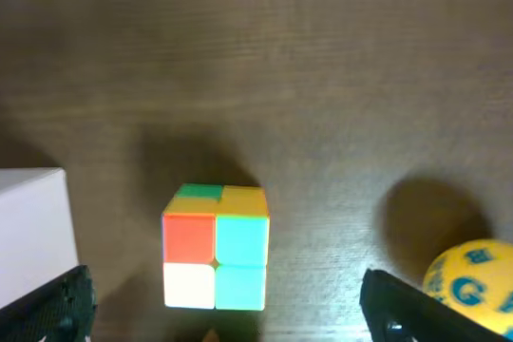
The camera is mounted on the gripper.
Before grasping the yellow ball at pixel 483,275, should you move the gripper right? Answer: yes
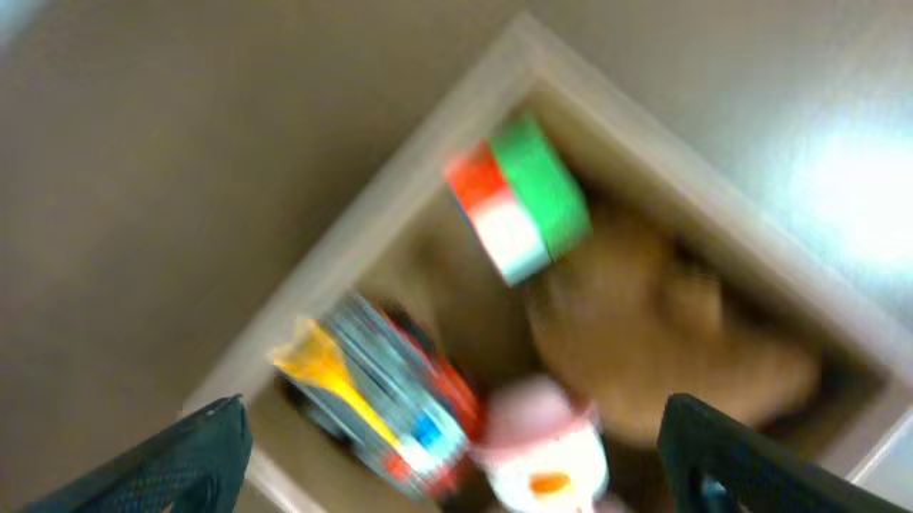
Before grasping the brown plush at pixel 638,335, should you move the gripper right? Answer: yes
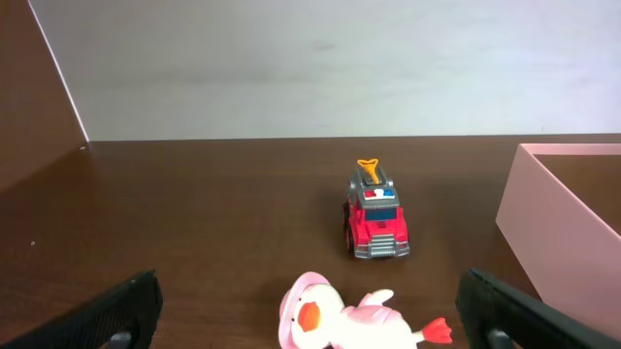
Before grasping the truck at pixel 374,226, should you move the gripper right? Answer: yes
